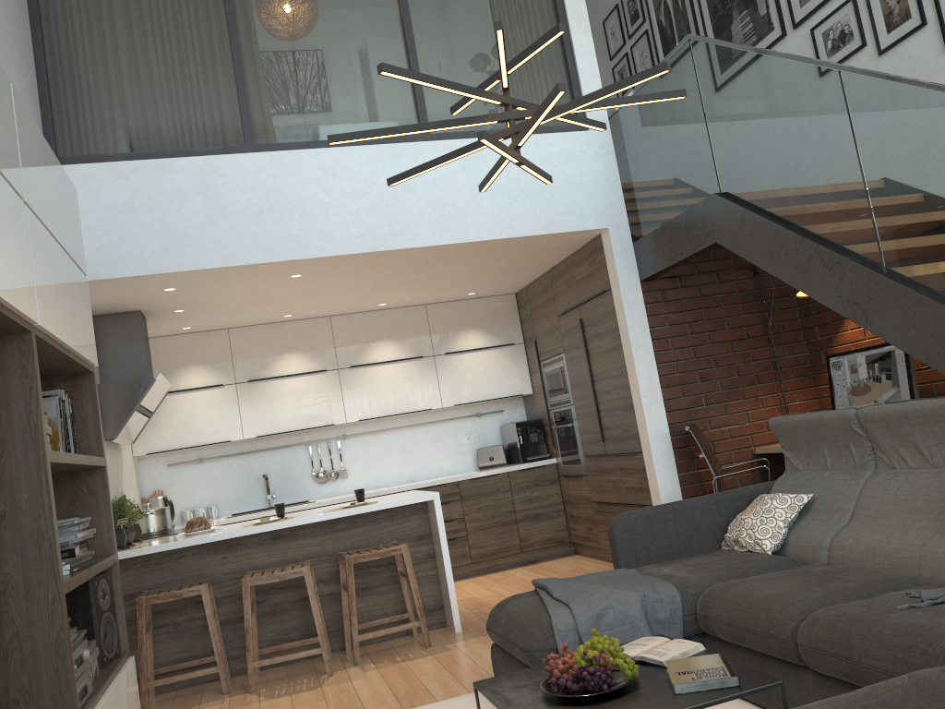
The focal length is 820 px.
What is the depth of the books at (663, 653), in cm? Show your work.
Edges: (622, 646), (698, 653)
Actual size ≈ 25.0 cm
Size in pixels = √((698 - 622)² + (653 - 646)²) = 76 px
Depth = focal length · actual size / size in pixels = 820 · 25.0 / 76 = 269.7 cm
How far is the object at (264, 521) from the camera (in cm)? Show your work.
Edges: (251, 524), (281, 519)
Actual size ≈ 18.3 cm
Size in pixels = √((281 - 251)² + (524 - 519)²) = 30 px
Depth = focal length · actual size / size in pixels = 820 · 18.3 / 30 = 500.2 cm
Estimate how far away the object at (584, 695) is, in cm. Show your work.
Edges: (542, 691), (633, 681)
Actual size ≈ 27.5 cm
Size in pixels = √((633 - 542)² + (691 - 681)²) = 92 px
Depth = focal length · actual size / size in pixels = 820 · 27.5 / 92 = 245.1 cm
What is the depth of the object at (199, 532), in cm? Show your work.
Edges: (178, 536), (220, 527)
Actual size ≈ 26.6 cm
Size in pixels = √((220 - 178)² + (536 - 527)²) = 43 px
Depth = focal length · actual size / size in pixels = 820 · 26.6 / 43 = 507.3 cm
